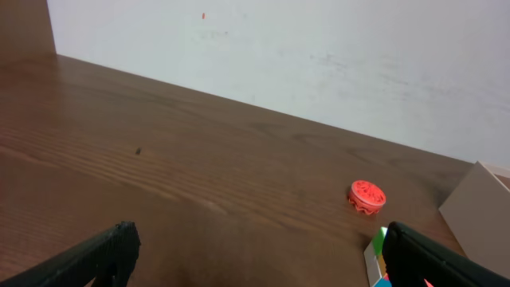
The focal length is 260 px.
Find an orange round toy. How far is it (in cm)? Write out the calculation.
Pixel: (367, 198)
Edge pixels: (351, 190), (381, 205)
Span in the image = √((381 − 351)² + (205 − 190)²) = 34 px
Physical span ≈ 4.7 cm
Distance = focal length × physical span ÷ span in the image = 260 × 4.7 ÷ 34 = 35.9 cm
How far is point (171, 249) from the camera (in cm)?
26.7
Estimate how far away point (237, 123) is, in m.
0.523
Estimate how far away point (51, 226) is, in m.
0.259
